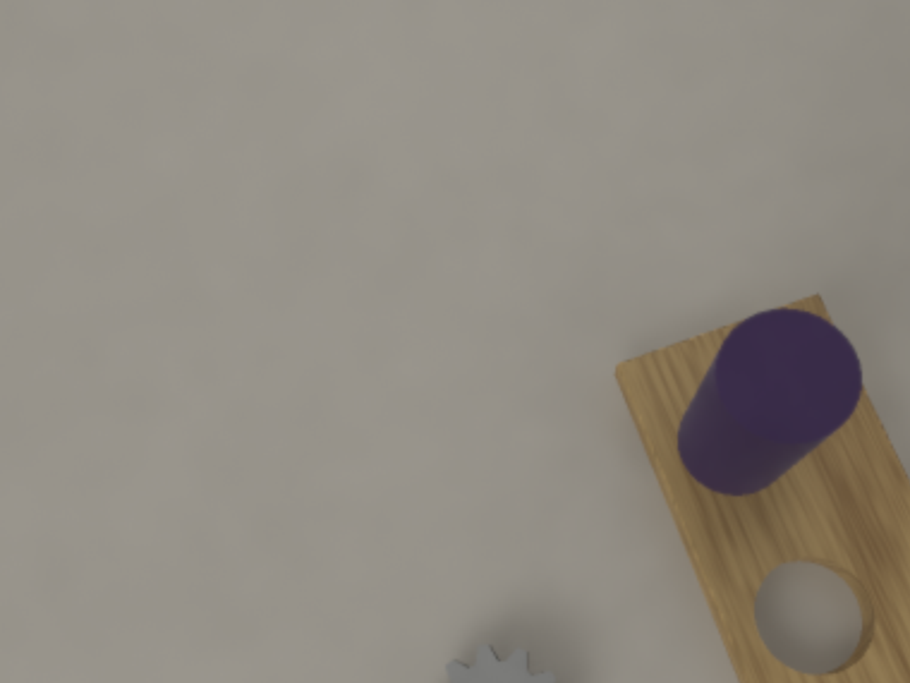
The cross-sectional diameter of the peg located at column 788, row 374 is 2.5 centimetres.
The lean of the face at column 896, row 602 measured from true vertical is 90 deg.
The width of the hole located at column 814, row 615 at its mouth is 2.5 centimetres.
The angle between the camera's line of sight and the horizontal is 69 deg.
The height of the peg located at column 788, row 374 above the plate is 5.0 centimetres.
